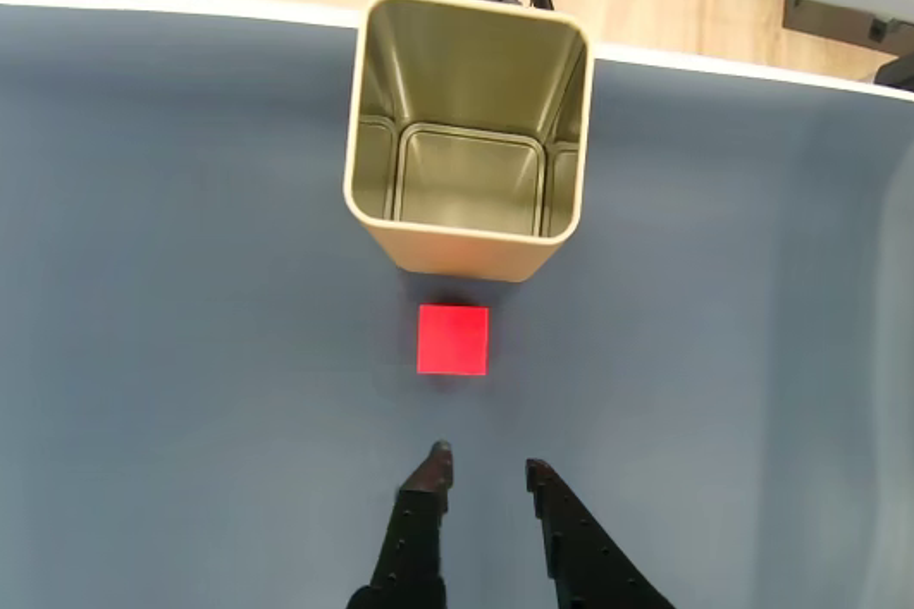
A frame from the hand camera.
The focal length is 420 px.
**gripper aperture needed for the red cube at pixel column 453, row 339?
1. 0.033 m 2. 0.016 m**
1

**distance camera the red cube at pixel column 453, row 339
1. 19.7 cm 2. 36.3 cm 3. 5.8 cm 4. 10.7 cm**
1

